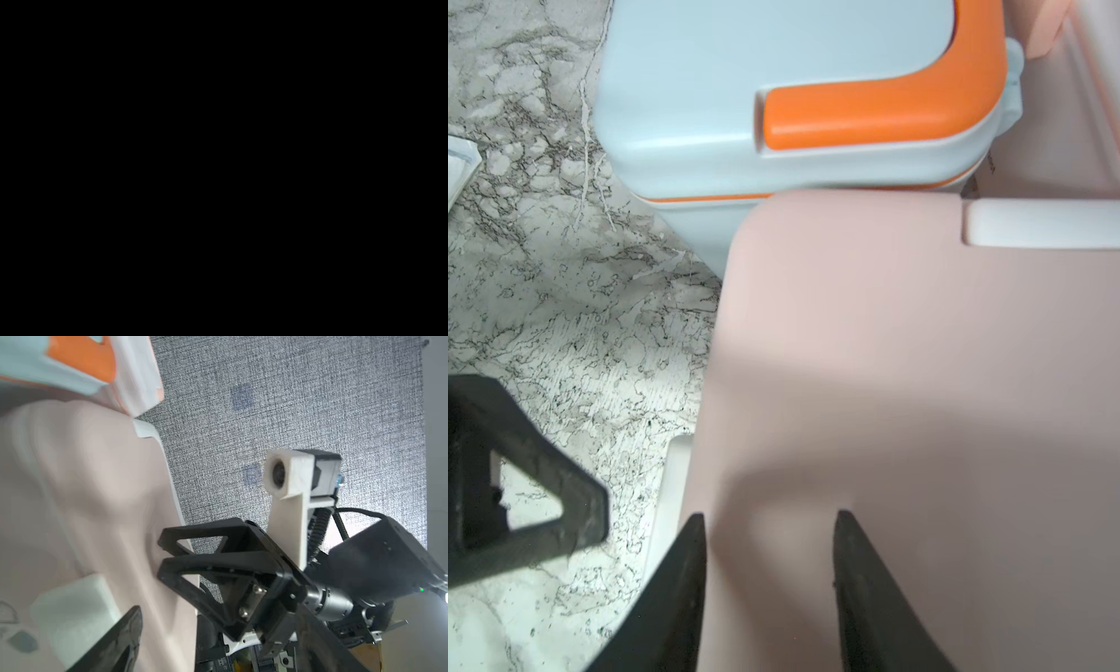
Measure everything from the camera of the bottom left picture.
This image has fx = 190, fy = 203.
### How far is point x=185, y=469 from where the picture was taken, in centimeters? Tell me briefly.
Point x=185, y=469 sits 63.2 cm from the camera.

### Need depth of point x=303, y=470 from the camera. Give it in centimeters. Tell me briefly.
The range from the camera to point x=303, y=470 is 12.4 cm.

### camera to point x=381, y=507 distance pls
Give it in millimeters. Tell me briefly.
Point x=381, y=507 sits 687 mm from the camera.

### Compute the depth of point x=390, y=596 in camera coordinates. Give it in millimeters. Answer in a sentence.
The estimated depth of point x=390, y=596 from the camera is 153 mm.

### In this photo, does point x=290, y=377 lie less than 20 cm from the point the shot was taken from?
no

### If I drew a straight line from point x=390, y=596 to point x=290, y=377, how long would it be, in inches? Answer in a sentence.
Measured point to point, point x=390, y=596 and point x=290, y=377 are 24.9 in apart.

